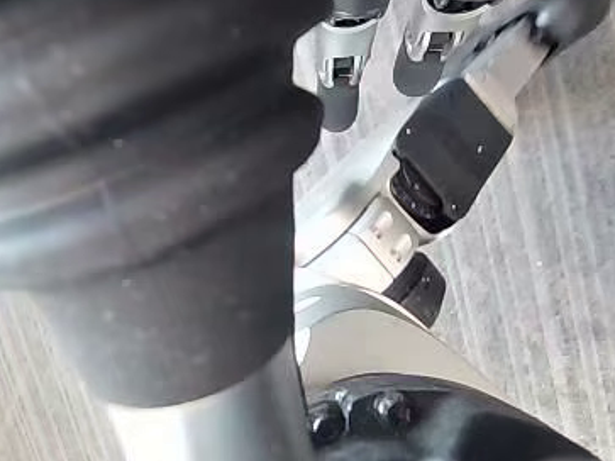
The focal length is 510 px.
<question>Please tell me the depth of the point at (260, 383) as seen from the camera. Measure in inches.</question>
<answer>Roughly 2.5 inches</answer>
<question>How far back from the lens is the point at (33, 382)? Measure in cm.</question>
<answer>Roughly 80.4 centimeters</answer>
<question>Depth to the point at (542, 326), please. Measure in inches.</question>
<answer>Roughly 23.9 inches</answer>
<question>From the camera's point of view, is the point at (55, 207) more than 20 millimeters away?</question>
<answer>Yes</answer>
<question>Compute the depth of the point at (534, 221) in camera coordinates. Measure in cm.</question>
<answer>Roughly 58.1 centimeters</answer>
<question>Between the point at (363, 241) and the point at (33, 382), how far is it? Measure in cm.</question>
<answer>Roughly 76.4 centimeters</answer>
